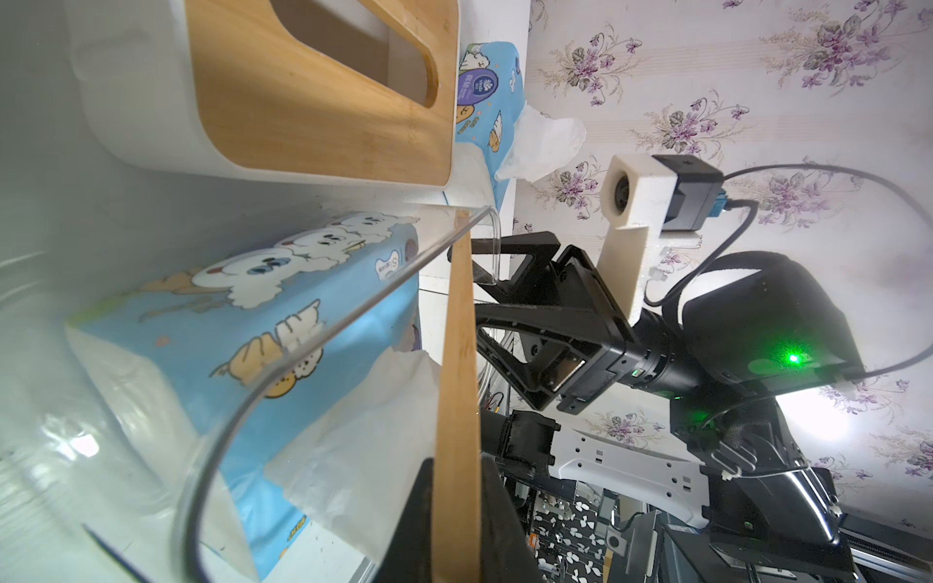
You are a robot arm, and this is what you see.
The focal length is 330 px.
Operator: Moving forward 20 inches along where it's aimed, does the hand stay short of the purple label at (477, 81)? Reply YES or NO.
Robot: NO.
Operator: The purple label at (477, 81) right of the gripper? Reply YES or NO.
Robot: YES.
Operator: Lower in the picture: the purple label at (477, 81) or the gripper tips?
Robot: The gripper tips are lower in the picture.
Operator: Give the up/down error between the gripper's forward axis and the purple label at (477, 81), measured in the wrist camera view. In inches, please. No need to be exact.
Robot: Looks like 4 inches up.
